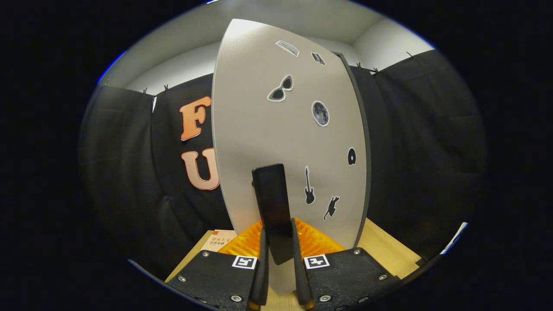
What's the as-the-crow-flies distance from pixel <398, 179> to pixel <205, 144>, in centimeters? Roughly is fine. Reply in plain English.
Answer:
In the real scene, pixel <398, 179> and pixel <205, 144> are separated by 148 centimeters, point to point.
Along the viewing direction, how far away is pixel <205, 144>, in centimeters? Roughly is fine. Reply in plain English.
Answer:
Pixel <205, 144> sits 79 centimeters from the camera.
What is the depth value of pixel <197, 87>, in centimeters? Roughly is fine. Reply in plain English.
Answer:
The estimated depth of pixel <197, 87> from the camera is 77 centimeters.
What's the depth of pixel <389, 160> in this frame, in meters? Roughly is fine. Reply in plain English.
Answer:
Seen from the camera, pixel <389, 160> lies at a depth of 0.90 meters.
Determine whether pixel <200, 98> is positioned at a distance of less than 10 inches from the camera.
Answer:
no
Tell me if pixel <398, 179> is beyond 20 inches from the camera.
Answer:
yes
